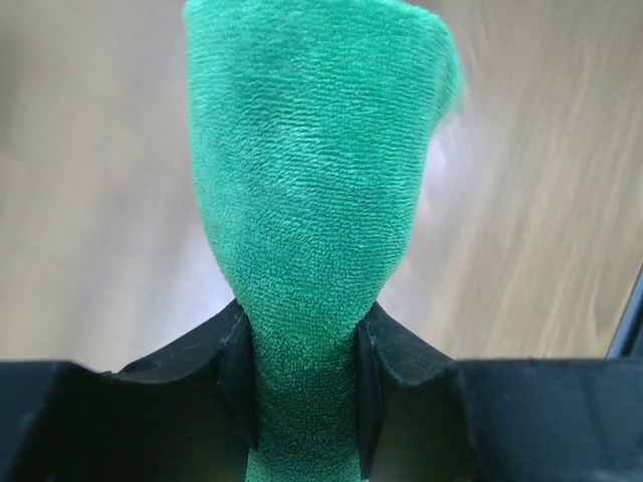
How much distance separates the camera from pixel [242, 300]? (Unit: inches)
4.2 in or so.
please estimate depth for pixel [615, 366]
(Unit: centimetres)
I'd estimate 3.3 cm.
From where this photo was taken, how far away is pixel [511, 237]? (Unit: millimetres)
Around 295 mm.
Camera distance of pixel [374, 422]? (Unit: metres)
0.080 m, roughly.
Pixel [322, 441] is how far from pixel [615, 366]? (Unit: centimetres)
approx 9.2 cm
